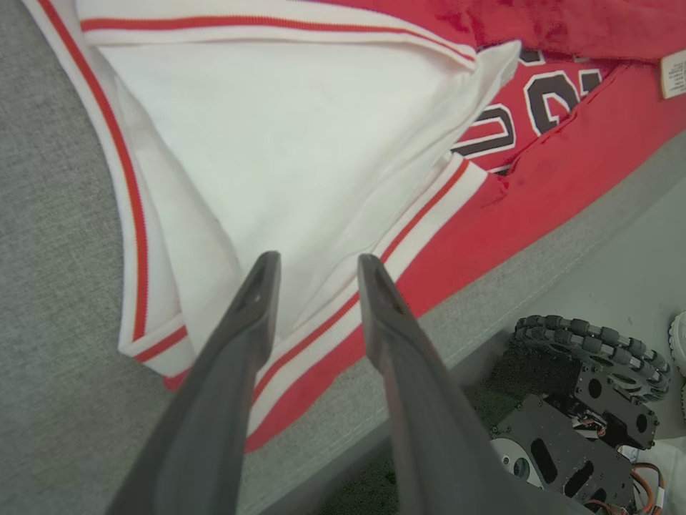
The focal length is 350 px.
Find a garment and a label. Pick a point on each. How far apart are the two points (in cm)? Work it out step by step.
Garment: pixel (414, 208), depth ≈ 15.5 cm
Label: pixel (678, 61), depth ≈ 23.1 cm
Offset in the image plane ≈ 24.5 cm
Depth offset = 23.1 - 15.5 = 7.6 cm
Total distance = √(offset in the image plane² + depth offset²) = √(24.5² + 7.6²) = 25.7 cm
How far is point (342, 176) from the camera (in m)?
0.140
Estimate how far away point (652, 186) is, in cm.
26.9
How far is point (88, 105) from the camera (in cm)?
12.3
